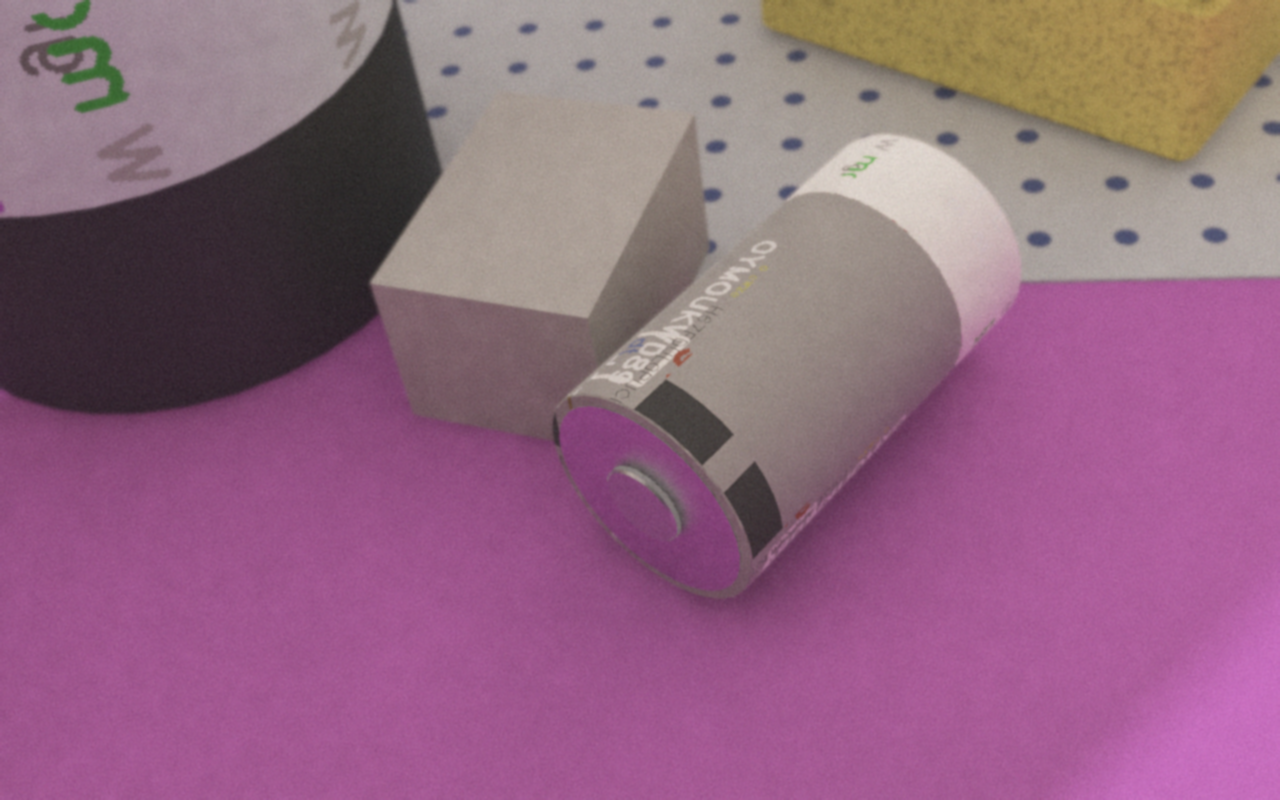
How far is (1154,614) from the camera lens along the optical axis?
7.57 inches

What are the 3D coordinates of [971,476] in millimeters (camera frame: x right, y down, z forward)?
(46, 11, 211)

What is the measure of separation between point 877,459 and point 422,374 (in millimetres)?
66

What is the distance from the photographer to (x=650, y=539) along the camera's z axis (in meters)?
0.20

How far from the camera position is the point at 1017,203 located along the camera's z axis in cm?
24.8

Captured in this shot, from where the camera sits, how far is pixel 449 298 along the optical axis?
0.21 meters

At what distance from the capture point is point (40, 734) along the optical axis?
20.0 cm

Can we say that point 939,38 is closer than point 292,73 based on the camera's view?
No

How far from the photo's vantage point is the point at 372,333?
246mm

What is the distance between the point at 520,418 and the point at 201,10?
0.07m

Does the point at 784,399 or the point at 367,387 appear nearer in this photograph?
the point at 784,399

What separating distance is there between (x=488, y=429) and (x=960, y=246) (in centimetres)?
7.4

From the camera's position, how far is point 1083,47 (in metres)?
0.24

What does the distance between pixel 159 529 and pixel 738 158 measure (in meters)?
0.11

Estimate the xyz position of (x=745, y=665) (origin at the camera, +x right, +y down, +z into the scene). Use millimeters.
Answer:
(13, 34, 194)

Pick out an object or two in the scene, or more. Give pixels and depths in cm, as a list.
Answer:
- block [541,256]: 21.1 cm

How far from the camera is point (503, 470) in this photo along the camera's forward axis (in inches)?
8.74

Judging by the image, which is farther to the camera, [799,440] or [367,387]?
[367,387]
